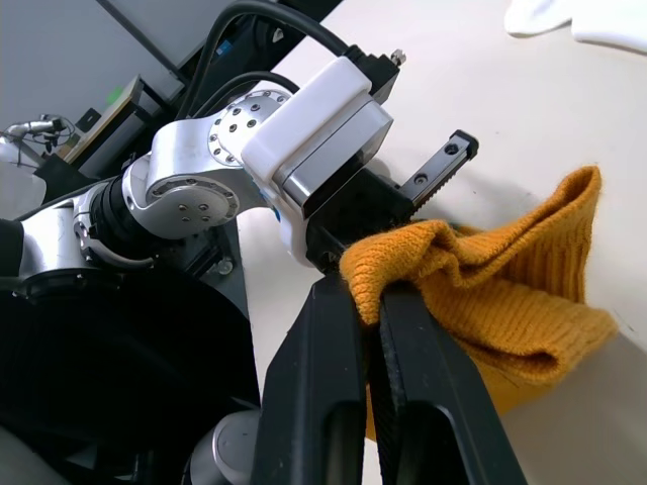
> How much farther than pixel (264, 115) is pixel (128, 191) from the camera? Answer in centimeters.
3.4 centimeters.
> Estimate depth: pixel (545, 272). Answer in centimeters.
10.7 centimeters.
> depth of pixel (385, 456)
Answer in centimeters.
6.6 centimeters.
> Checking: how far is pixel (384, 73) from my camera right now? Answer in centimeters.
13.7 centimeters.
> Find the distance between pixel (250, 318) and the camera. Answer in centimeters.
27.5 centimeters.
> I want to know how far pixel (145, 232) is from the camera. Answer in centimeters.
24.7 centimeters.
